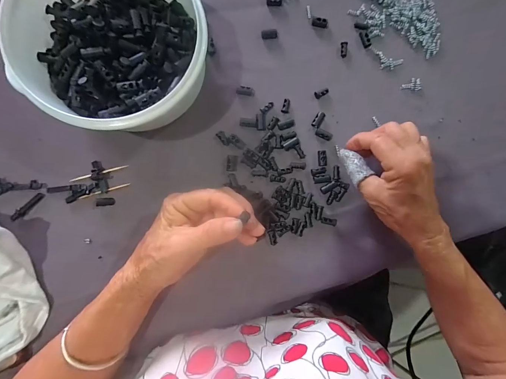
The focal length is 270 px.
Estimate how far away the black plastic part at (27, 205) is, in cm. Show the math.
Edges: (11, 220), (44, 194)
Actual span ≈ 4.4 cm
Span in the image = √((44 - 11)² + (220 - 194)²) = 42 px
Distance = focal length × actual span / span in the image = 270 × 4.4 / 42 = 28.3 cm
